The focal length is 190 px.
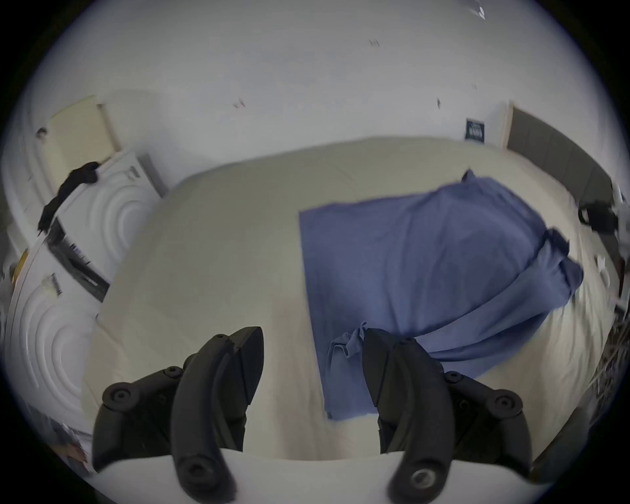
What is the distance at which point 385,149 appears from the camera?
23.38 inches

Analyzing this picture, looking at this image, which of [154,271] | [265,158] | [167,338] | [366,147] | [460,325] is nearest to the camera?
[460,325]

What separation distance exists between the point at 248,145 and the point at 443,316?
3.171 ft

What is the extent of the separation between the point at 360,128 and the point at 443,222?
2.220 ft

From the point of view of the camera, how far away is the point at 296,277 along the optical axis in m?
0.288

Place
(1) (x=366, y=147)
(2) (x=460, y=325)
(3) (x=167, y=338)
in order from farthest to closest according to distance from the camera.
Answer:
(1) (x=366, y=147), (3) (x=167, y=338), (2) (x=460, y=325)

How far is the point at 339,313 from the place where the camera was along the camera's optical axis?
9.38 inches

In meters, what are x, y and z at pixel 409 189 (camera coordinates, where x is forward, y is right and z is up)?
(0.395, 0.225, 0.149)

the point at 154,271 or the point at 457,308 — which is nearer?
the point at 457,308

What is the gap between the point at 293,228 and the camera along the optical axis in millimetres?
362

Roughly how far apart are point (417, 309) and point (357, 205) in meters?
0.241

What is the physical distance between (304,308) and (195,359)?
0.645 feet

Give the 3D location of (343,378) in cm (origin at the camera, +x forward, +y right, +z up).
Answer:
(18.4, 3.3, -14.7)

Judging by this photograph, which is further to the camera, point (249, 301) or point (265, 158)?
point (265, 158)

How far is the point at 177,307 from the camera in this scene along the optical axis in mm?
281

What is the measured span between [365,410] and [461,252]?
0.284 metres

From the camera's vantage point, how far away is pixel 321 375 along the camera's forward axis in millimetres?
191

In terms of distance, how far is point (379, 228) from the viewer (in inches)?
12.85

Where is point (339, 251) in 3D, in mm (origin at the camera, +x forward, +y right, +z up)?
(307, 41, 2)

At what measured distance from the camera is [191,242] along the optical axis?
399mm

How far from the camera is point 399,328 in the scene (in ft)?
0.686

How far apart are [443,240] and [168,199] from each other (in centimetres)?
98.5
